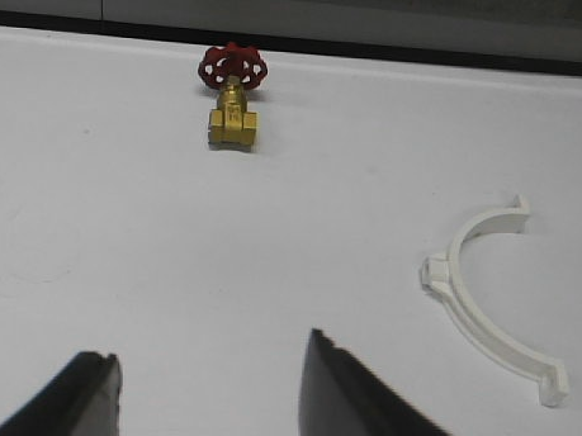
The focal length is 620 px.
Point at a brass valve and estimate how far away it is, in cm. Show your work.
Pixel: (232, 124)
Edges: (215, 109), (254, 112)
Size in pixels = √((254 − 215)² + (112 − 109)²) = 39 px
Real size ≈ 2.9 cm
Distance = focal length × real size / size in pixels = 620 × 2.9 / 39 = 46.1 cm
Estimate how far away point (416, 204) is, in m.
0.445
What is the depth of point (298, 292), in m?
0.391
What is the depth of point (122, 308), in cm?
37.3
